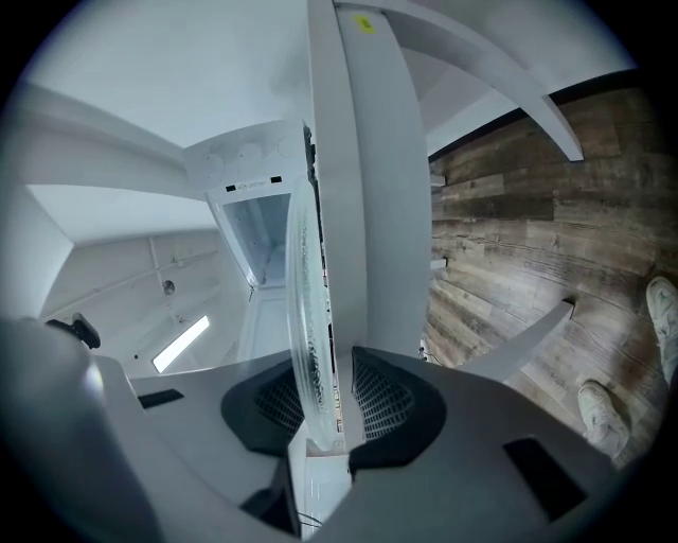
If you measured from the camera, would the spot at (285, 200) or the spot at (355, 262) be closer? the spot at (355, 262)
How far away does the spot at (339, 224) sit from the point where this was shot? 9.5 cm
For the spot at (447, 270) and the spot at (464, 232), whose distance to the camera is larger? the spot at (447, 270)
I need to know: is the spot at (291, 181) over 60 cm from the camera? no
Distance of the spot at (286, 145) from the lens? 22.5 cm
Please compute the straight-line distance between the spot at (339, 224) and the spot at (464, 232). 95.9 cm
